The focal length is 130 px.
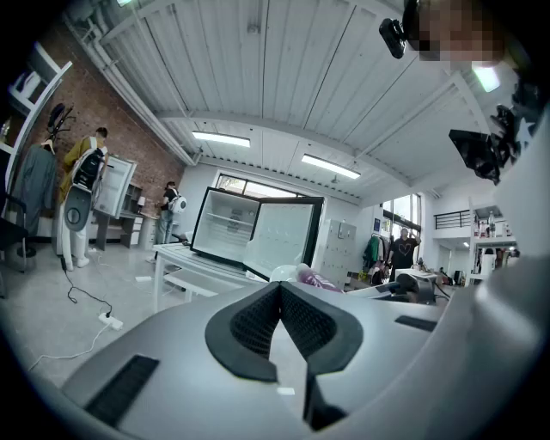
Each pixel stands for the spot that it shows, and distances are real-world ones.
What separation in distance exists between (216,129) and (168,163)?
1.844 meters

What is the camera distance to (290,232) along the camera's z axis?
63.9 cm

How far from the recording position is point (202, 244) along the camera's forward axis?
905mm

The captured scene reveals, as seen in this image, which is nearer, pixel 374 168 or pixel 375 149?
pixel 375 149

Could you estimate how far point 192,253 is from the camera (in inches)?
32.97

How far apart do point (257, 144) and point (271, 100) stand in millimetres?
1248

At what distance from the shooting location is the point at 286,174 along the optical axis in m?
3.898

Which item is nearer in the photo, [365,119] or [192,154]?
[365,119]

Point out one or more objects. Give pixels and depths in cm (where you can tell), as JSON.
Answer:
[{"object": "purple bottle", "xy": [317, 278]}, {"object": "fridge", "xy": [227, 224], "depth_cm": 105.1}]

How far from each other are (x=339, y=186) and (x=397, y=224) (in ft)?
9.880

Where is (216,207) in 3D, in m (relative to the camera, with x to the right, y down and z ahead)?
(-0.503, -0.097, 1.013)

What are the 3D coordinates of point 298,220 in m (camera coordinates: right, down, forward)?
(0.105, 0.006, 0.624)

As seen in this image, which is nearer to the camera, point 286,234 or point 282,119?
point 286,234

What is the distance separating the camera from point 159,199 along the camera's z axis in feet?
9.410

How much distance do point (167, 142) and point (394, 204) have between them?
7595 mm

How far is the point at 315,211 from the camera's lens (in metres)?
0.574

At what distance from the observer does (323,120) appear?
171.3cm

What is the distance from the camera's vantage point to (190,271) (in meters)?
0.932
